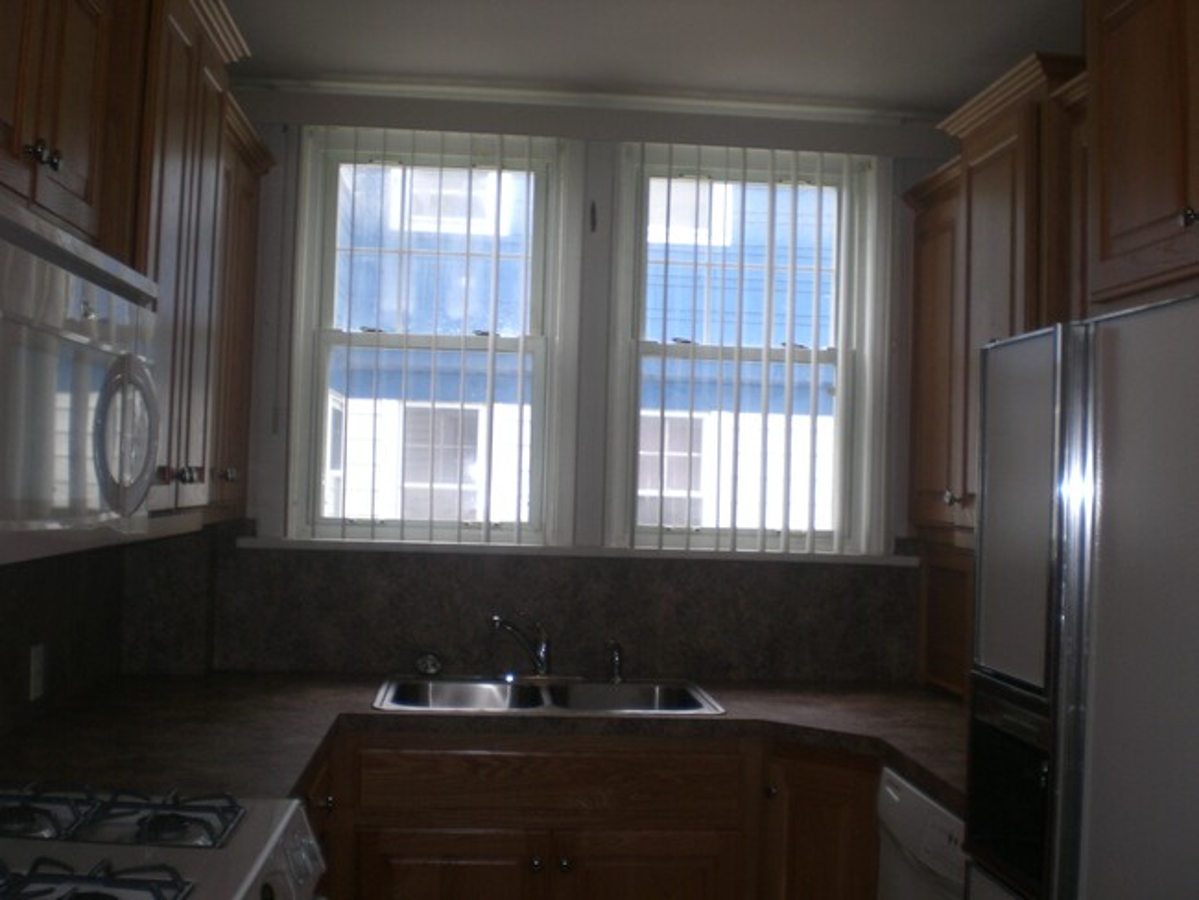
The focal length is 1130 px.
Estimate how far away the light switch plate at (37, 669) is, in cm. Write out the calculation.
Edges: (37, 644), (35, 701)
Actual size ≈ 12.5 cm
Apparent size = √((37 - 35)² + (701 - 644)²) = 57 px
Distance from the camera = focal length × actual size / apparent size = 1130 × 12.5 / 57 = 247.8 cm
